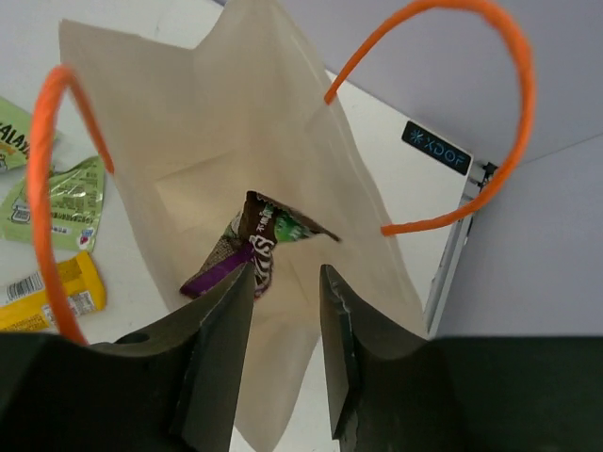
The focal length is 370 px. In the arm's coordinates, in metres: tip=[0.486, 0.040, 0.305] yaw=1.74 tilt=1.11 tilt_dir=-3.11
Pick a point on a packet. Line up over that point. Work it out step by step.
Packet: at (76, 188)
Going straight down, the gripper lands at: (231, 294)
Offset right in the image ≈ -0.166 m
Offset up in the image ≈ 0.105 m
Image right, in the arm's axes = (cos(yaw), sin(yaw)) = (cos(1.74), sin(1.74)) = (-0.168, 0.986)
Image up, in the arm's axes = (-sin(yaw), cos(yaw)) = (-0.986, -0.168)
Move = offset right × image right + offset up × image up = -0.166 × (-0.168, 0.986) + 0.105 × (-0.986, -0.168) = (-0.076, -0.181) m
Goal = tip + move = (0.486, 0.040) + (-0.076, -0.181) = (0.410, -0.141) m
Length of the move = √((-0.076)² + (-0.181)²) = 0.196 m
Lined up before the move (within 0.02 m)? 0.196 ≥ 0.02, so no
